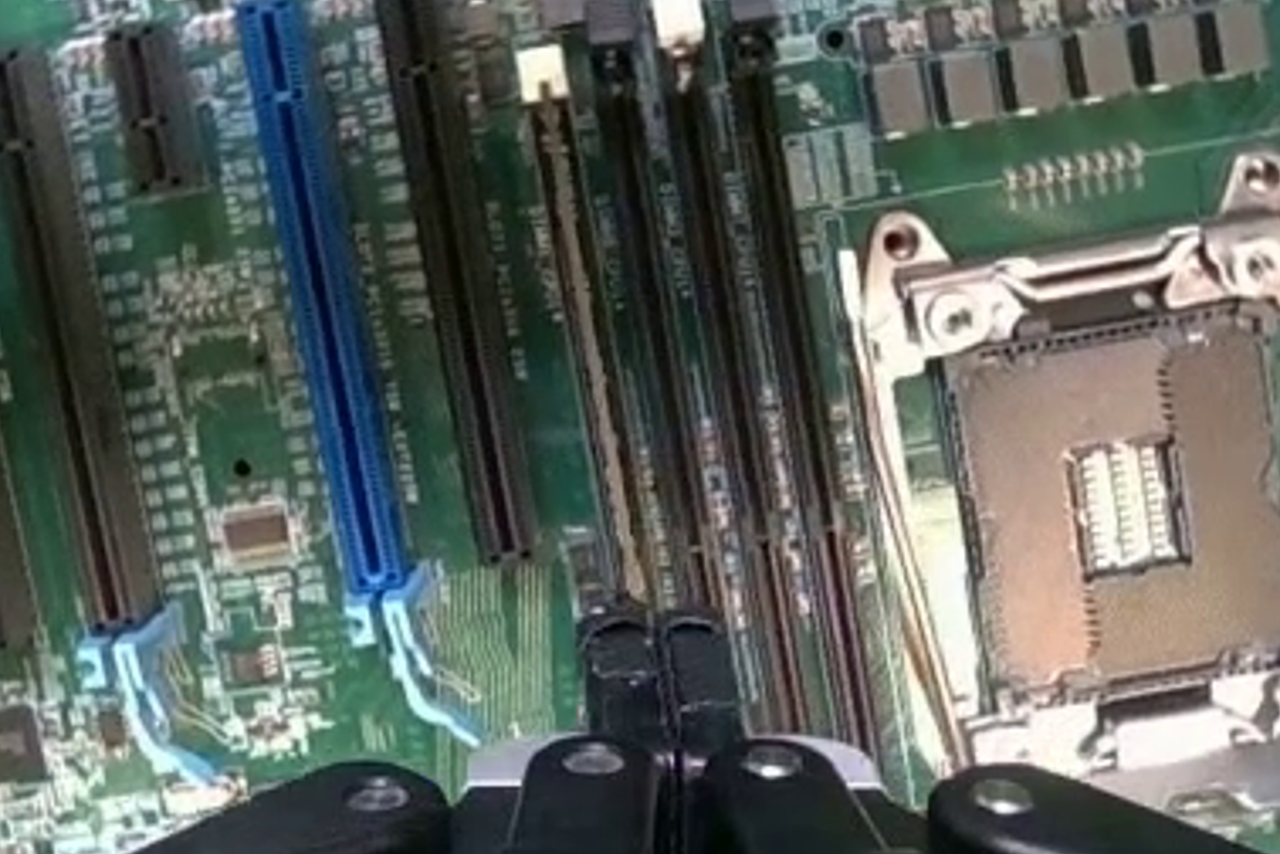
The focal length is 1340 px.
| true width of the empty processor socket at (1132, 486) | 4.8cm |
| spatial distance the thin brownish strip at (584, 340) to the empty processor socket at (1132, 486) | 8.8cm |
